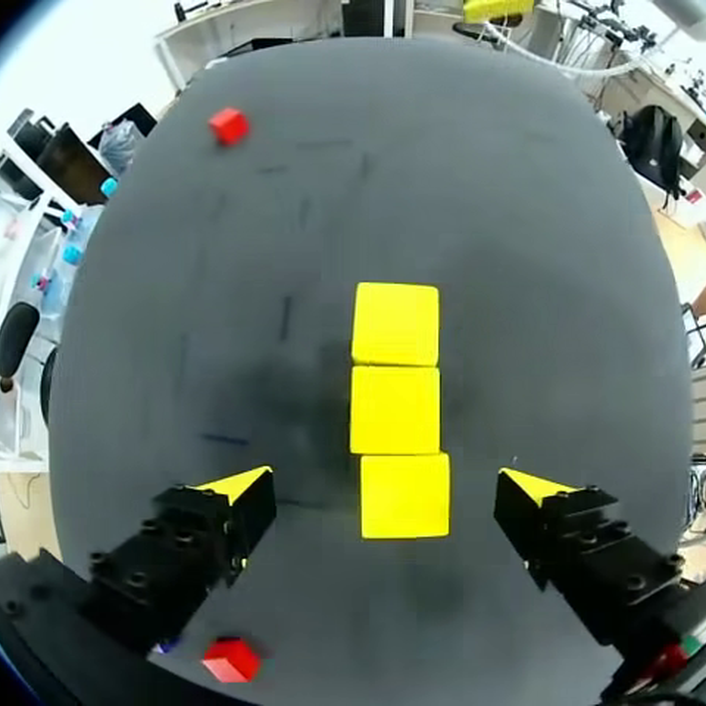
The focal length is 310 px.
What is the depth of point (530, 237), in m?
0.223
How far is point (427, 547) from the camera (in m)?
0.175
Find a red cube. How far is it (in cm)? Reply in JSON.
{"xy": [230, 124], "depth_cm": 22.7}
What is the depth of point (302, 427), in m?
0.191
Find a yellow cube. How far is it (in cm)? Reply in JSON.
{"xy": [396, 315], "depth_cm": 11.3}
